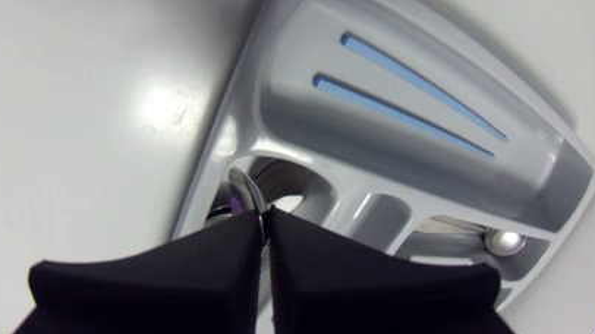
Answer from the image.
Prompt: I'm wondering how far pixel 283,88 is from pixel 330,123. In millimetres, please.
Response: 34 millimetres.

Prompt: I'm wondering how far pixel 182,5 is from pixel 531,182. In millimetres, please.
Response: 355 millimetres.

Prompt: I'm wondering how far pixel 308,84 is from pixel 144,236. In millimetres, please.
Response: 142 millimetres.

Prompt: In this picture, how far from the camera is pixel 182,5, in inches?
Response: 5.4 inches.

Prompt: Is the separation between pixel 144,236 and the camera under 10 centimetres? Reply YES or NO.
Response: NO.

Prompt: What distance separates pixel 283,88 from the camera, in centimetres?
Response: 17.0 centimetres.

